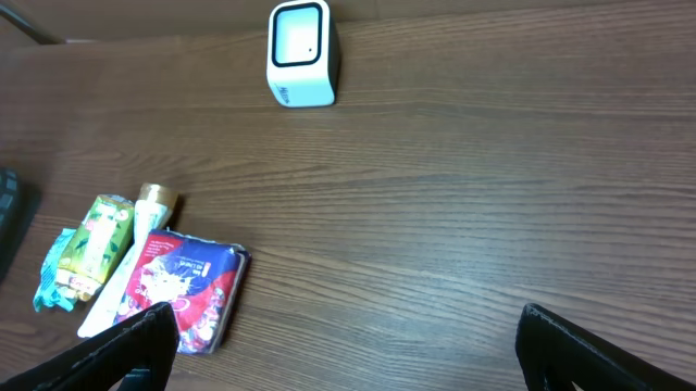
Quick one: depth of the spot at pixel (56, 312)?
=> Somewhere near 50.6 cm.
What is the distance between the camera and the spot at pixel (519, 97)?
=> Roughly 43.4 cm from the viewpoint.
From the camera's viewpoint, is the spot at pixel (72, 250) closer in than the spot at pixel (596, 105)? (yes/no)
=> No.
For this image, is the spot at pixel (386, 51) less than 100 cm away from the camera? (yes/no)
=> Yes.
